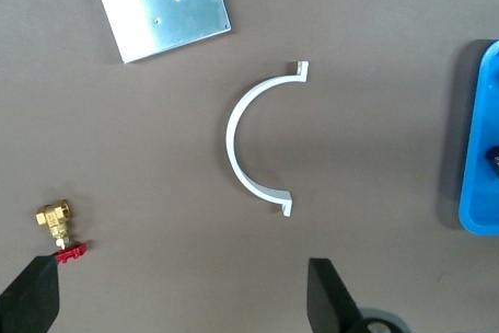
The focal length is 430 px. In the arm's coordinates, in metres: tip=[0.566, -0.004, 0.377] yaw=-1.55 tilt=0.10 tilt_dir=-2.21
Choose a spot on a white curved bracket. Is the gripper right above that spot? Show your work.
White curved bracket: pixel (279, 197)
Where the gripper would land: (178, 126)
Gap right in the picture: about 0.126 m
Gap up in the picture: about -0.094 m
Picture right, in the arm's axes = (cos(yaw), sin(yaw)) = (cos(-1.55), sin(-1.55)) = (0.021, -1.000)
Picture up, in the arm's axes = (-sin(yaw), cos(yaw)) = (1.000, 0.021)
Move = gap right * picture right + gap up * picture up = 0.126 * (0.021, -1.000) + (-0.094) * (1.000, 0.021) = (-0.091, -0.128) m
New position = tip + move = (0.566, -0.004) + (-0.091, -0.128) = (0.475, -0.132) m
Distance to move = sqrt((-0.091)^2 + (-0.128)^2) = 0.157 m
Lined up (within 0.02 m)? 0.157 >= 0.02, so no
